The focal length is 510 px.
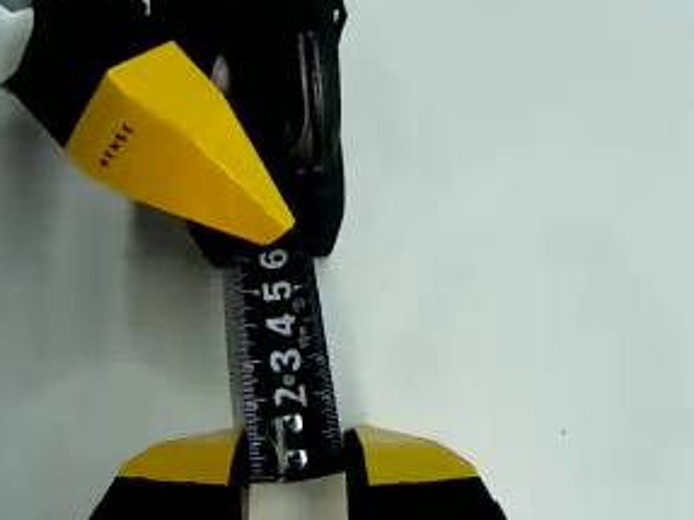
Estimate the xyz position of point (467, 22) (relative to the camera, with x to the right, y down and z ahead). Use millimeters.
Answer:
(58, -105, 211)

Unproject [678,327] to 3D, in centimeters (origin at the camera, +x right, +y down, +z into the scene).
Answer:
(11.3, 2.7, 14.8)

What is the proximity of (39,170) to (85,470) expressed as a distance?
0.374 feet

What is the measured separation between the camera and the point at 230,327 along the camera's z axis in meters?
0.14

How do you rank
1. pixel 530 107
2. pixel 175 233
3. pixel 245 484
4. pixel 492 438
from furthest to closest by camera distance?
pixel 530 107 > pixel 175 233 > pixel 492 438 > pixel 245 484

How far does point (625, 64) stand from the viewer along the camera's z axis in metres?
0.20

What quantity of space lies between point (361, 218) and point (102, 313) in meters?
0.09

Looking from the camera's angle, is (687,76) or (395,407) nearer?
(395,407)

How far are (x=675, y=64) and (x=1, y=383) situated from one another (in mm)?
317

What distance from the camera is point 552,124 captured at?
18.5cm

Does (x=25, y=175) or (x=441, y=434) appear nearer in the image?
(x=441, y=434)

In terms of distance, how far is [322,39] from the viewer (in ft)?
0.36

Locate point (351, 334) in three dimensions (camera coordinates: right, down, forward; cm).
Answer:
(0.2, 2.2, 14.6)

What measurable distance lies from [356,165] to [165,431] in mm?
105

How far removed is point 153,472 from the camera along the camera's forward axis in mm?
85

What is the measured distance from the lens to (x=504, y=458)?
13.1cm

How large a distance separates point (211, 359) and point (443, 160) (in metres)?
0.10

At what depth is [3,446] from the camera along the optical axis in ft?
0.40

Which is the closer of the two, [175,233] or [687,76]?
[175,233]

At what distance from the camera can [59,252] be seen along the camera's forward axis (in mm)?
154

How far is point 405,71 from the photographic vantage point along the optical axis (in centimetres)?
19.5

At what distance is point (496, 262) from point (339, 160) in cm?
6.2

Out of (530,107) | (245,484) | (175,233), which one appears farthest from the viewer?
(530,107)
